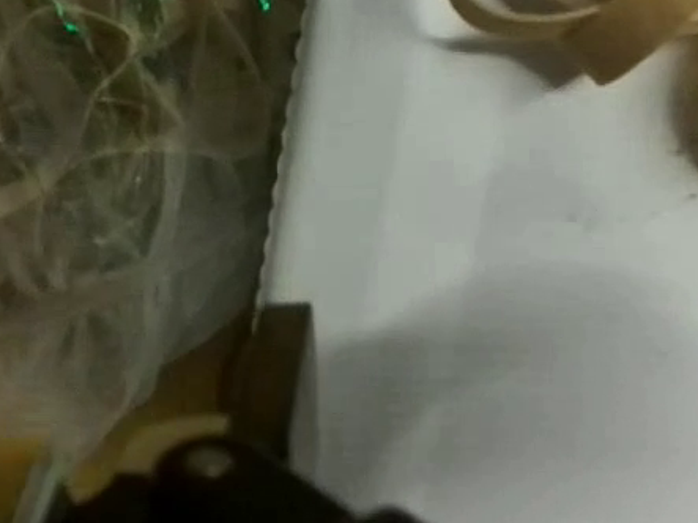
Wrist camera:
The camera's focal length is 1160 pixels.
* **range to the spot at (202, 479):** 11.3 cm
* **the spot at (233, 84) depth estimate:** 26.6 cm
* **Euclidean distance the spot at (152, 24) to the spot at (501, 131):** 7.7 cm
